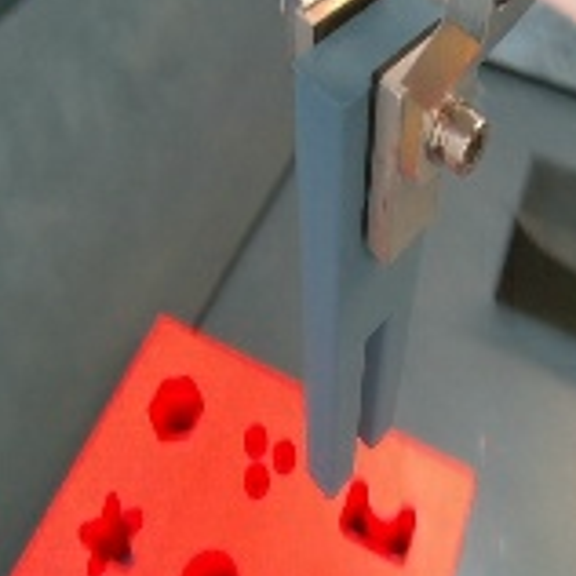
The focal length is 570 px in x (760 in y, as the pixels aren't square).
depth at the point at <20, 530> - 368 mm
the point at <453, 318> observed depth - 454 mm
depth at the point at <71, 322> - 403 mm
